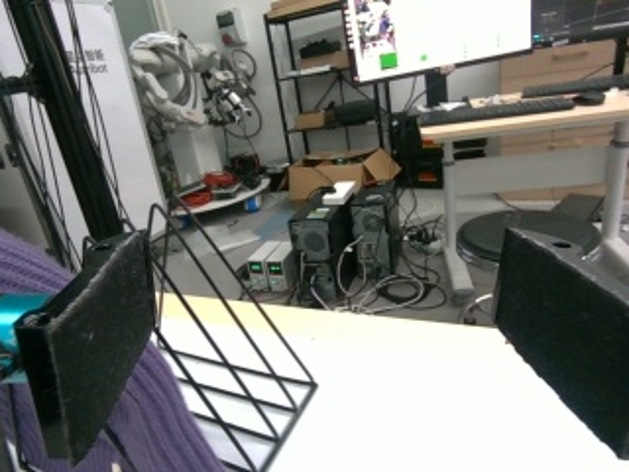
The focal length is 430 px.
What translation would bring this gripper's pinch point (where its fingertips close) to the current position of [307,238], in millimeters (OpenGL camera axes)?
(-29, -3, -1532)

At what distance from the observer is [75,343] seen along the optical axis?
6.7cm

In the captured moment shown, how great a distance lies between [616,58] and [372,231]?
1020 millimetres

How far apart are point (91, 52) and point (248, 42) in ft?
4.886

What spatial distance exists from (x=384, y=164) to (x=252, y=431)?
251.9cm

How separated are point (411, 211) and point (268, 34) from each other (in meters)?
1.596

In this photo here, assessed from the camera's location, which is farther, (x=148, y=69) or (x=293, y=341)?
(x=148, y=69)

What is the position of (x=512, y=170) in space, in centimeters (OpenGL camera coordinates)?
(76.8, 25.8, -173.3)

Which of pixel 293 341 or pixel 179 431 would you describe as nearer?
pixel 179 431

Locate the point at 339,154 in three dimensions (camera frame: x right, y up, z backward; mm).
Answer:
(164, 563, -2969)

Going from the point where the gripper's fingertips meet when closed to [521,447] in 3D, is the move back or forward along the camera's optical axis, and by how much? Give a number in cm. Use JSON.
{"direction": "forward", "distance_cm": 18.3}

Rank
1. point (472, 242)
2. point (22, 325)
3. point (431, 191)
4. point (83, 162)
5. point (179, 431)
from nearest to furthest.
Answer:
point (22, 325)
point (179, 431)
point (472, 242)
point (83, 162)
point (431, 191)

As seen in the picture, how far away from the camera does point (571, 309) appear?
8.4 centimetres

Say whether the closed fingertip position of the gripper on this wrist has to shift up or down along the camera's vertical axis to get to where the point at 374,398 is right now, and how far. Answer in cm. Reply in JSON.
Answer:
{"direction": "down", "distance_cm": 12.3}

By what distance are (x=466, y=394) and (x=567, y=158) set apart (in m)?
1.641

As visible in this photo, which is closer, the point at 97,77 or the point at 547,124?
the point at 547,124

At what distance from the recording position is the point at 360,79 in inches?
63.85

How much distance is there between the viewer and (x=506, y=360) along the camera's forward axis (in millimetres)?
375

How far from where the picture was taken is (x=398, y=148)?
111.70 inches

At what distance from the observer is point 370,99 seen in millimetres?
2942

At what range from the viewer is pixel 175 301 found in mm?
555

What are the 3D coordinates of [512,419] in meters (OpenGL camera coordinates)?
(0.141, -0.132, -0.317)

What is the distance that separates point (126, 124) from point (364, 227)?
4.503 ft

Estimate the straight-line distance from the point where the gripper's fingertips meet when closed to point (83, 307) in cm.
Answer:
5.8

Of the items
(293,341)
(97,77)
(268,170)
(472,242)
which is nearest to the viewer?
(293,341)

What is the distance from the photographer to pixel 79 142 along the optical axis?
117.5 cm

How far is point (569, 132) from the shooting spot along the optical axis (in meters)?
2.188
